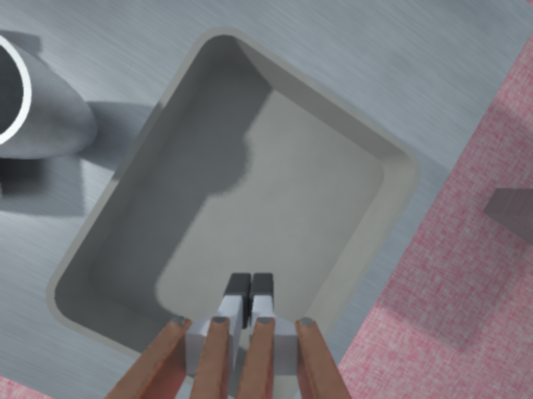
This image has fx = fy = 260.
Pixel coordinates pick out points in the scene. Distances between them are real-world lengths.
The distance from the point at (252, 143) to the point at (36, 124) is 174 mm.
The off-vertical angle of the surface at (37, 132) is 1 degree.
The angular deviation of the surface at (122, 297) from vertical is 89 degrees.
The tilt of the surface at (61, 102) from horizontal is 88 degrees.
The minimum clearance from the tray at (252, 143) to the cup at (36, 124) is 42 mm.
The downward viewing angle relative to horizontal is 82 degrees.
